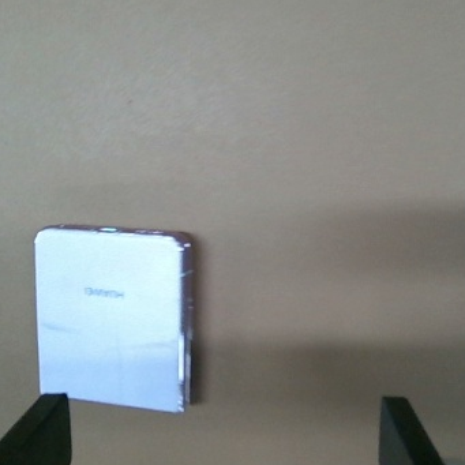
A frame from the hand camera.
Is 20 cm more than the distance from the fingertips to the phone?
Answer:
yes
